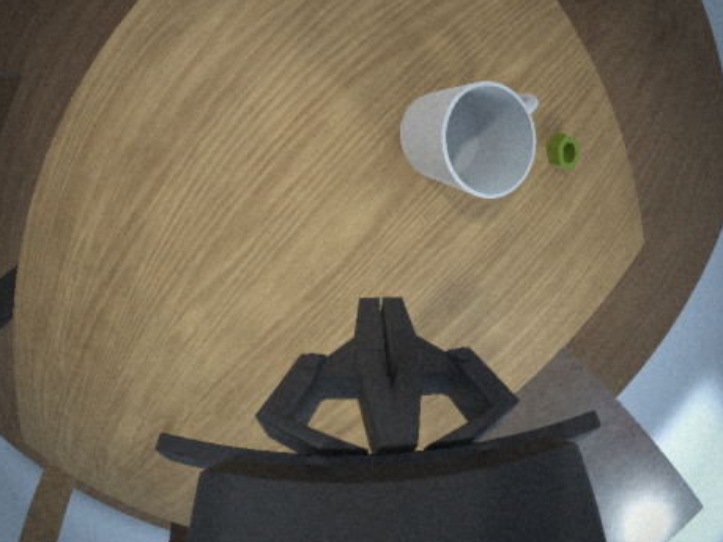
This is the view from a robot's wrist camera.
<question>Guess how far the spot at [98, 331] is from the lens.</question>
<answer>260 millimetres</answer>
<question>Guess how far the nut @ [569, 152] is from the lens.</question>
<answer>275 millimetres</answer>
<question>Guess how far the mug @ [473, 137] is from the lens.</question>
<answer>255 millimetres</answer>
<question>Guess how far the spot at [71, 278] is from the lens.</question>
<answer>225 millimetres</answer>
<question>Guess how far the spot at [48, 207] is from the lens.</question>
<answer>185 millimetres</answer>
